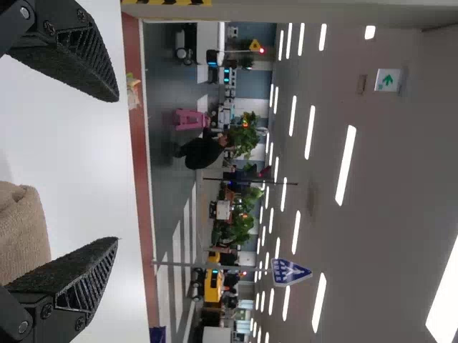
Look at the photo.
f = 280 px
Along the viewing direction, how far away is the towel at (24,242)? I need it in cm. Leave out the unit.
23.9
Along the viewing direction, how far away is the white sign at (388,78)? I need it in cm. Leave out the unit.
286.5
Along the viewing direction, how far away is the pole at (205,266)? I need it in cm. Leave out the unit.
360.5
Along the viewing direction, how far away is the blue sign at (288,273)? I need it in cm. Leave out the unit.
347.5
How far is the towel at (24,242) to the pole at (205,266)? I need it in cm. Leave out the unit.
357.3
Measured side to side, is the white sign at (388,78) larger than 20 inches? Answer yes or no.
no
